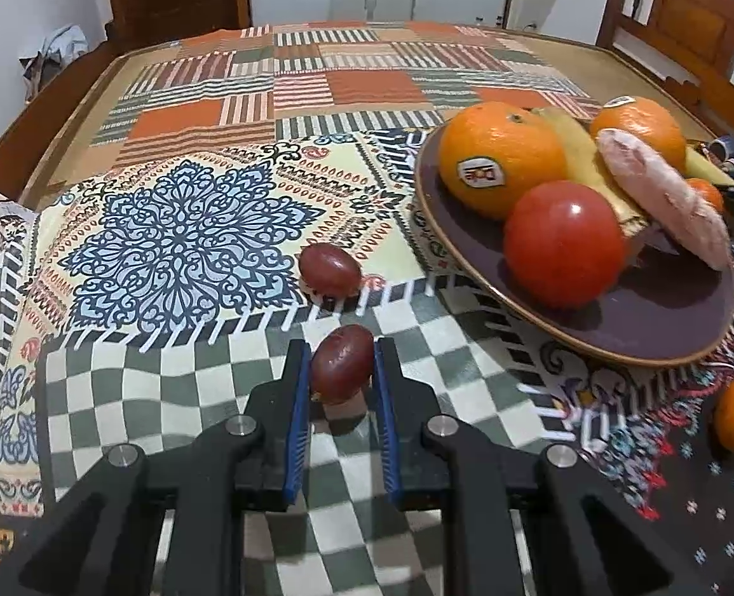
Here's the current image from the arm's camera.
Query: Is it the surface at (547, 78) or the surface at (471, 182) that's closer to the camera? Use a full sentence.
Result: Of the surface at (547, 78) and the surface at (471, 182), the shallower in depth is the surface at (471, 182).
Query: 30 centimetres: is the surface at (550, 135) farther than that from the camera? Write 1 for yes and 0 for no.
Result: 0
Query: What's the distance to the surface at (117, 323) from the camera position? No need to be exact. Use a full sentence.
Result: The camera is separated from the surface at (117, 323) by 14 centimetres.
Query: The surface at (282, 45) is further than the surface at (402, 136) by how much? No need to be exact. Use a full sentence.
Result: The depth of the surface at (282, 45) minus the depth of the surface at (402, 136) comes out to 60 centimetres.
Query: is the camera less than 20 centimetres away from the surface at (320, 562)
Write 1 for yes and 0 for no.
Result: 1
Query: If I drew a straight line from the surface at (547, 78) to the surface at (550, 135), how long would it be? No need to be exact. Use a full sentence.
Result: The direct distance between the surface at (547, 78) and the surface at (550, 135) works out to 92 centimetres.
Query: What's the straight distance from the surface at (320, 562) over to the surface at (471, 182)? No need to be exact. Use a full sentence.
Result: Going straight from the surface at (320, 562) to the surface at (471, 182) covers 15 centimetres.
